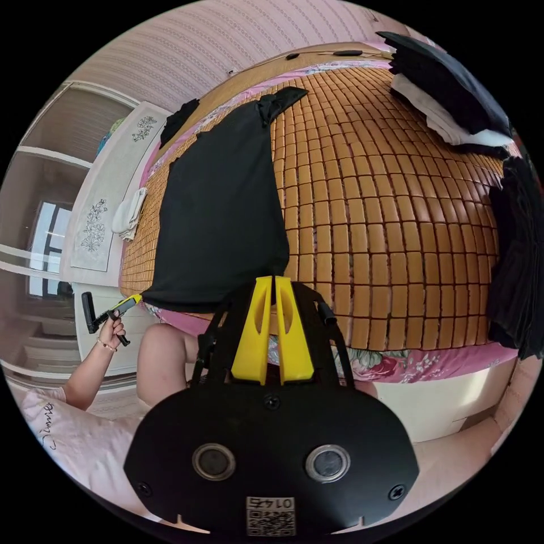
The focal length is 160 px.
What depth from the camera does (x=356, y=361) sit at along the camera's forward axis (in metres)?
0.18

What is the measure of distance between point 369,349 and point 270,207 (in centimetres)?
26.1

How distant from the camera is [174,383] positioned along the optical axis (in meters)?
0.34

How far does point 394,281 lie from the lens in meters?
0.16

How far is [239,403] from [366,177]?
0.928 feet

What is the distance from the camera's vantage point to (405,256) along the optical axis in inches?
6.24

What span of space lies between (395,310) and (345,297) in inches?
2.66

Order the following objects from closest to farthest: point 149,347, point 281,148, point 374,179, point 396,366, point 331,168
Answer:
point 396,366 < point 374,179 < point 331,168 < point 281,148 < point 149,347

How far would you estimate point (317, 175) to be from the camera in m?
0.22

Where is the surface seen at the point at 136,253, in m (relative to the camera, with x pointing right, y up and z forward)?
(-0.700, 0.128, 0.637)

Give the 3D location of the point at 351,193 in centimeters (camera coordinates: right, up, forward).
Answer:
(11.4, 12.4, 19.6)

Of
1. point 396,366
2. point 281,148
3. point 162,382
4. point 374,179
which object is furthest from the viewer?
point 162,382

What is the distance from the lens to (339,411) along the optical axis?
0.129ft

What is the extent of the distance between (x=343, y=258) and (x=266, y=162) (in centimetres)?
24.4

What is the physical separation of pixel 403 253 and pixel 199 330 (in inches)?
15.99

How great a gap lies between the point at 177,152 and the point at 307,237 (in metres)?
0.93

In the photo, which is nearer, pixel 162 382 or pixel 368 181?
pixel 368 181

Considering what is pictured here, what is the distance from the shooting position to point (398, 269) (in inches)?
6.37

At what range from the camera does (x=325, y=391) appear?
1.81 inches

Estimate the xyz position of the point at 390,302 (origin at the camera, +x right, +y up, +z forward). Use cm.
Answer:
(14.4, -2.9, 16.4)

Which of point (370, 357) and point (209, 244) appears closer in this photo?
point (370, 357)

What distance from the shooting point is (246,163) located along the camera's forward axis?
0.930 feet

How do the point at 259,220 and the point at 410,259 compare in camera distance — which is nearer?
the point at 410,259
